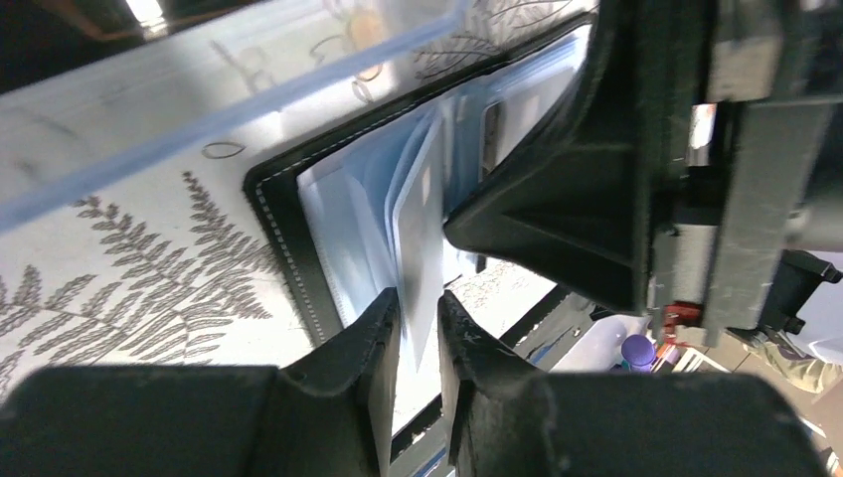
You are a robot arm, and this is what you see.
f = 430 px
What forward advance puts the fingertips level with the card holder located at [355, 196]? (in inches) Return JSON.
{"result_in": 0.7}
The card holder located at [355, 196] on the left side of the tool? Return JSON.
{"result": true}
